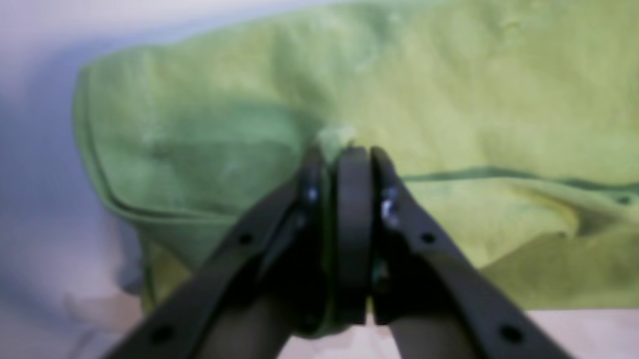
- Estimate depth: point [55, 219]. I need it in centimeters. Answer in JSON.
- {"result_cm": 21.1}
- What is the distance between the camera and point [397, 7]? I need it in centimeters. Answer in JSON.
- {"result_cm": 14.1}
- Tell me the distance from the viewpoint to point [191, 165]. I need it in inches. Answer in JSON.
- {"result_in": 6.0}
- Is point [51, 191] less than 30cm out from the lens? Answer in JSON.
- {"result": true}
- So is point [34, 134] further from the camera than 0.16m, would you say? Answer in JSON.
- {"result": true}
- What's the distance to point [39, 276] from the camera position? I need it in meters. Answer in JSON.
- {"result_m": 0.225}
